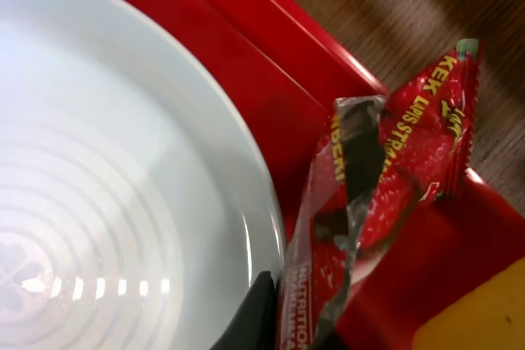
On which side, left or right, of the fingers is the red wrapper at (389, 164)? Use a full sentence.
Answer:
Relative to my fingers, the red wrapper at (389, 164) is on my right.
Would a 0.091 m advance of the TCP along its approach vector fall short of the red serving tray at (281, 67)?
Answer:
no
